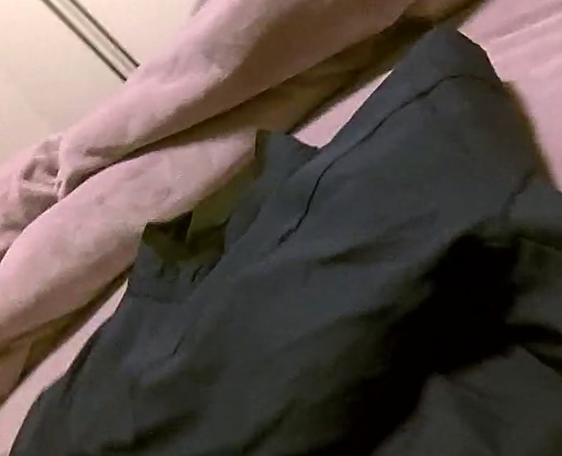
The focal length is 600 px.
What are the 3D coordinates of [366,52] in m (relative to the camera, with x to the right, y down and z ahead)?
(0.081, -0.180, 0.595)

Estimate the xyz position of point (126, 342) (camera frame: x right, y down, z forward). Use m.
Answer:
(-0.126, 0.088, 0.472)

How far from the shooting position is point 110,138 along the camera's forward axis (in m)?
0.683

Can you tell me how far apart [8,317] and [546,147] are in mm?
675

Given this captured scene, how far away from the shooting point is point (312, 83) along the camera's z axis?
0.611 m

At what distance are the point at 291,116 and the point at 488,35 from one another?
22.8 centimetres

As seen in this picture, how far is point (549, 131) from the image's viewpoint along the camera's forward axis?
308mm

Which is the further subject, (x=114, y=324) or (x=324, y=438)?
(x=114, y=324)

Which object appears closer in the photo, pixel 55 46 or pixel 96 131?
pixel 96 131

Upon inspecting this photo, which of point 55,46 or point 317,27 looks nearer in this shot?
point 317,27

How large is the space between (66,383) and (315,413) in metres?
0.371

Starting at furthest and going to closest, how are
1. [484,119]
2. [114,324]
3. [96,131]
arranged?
[96,131] → [114,324] → [484,119]

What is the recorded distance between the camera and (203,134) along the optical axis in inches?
25.33

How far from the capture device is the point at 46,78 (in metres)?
2.113

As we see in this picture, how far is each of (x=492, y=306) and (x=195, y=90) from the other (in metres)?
0.490

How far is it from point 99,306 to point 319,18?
416 millimetres

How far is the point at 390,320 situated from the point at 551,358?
0.051 meters

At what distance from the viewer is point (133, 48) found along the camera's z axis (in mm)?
2084

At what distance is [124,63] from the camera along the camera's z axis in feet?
6.909

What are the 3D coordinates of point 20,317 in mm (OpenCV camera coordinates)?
(-339, 103, 730)

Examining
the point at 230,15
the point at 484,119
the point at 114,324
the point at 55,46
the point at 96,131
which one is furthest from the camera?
the point at 55,46

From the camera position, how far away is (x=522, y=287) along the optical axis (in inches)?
6.96

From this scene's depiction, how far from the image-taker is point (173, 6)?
2014 millimetres
